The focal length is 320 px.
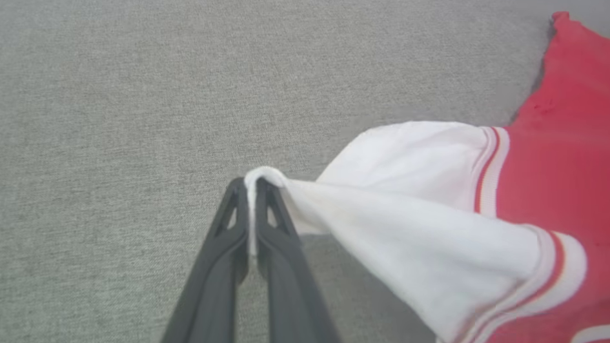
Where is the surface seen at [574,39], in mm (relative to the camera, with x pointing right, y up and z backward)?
(258, 127, -316)

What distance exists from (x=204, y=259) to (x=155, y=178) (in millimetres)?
122

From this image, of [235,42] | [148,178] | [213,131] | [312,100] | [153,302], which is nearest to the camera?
[153,302]

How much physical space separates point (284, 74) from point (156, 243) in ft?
0.488

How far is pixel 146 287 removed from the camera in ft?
0.473

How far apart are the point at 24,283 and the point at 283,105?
17.6cm

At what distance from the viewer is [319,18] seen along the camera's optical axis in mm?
286

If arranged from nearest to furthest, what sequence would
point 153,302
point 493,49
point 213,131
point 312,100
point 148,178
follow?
point 153,302, point 148,178, point 213,131, point 312,100, point 493,49

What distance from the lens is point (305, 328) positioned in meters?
0.060

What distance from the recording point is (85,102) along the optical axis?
19.3cm

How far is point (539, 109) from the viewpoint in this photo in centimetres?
25.2

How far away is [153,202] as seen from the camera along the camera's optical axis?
0.165 metres

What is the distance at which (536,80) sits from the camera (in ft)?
0.905

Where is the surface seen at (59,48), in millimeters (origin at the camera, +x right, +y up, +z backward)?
(-192, 97, -221)

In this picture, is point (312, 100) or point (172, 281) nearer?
point (172, 281)

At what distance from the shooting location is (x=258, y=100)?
0.710ft

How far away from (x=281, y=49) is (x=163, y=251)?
0.178m

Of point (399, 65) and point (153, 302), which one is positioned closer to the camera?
point (153, 302)

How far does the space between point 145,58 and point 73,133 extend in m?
0.082

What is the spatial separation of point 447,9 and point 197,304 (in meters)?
0.366

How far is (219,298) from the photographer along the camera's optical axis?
0.063m

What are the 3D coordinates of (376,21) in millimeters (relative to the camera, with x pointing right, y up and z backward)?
(65, 138, -294)

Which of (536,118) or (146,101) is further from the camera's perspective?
(536,118)
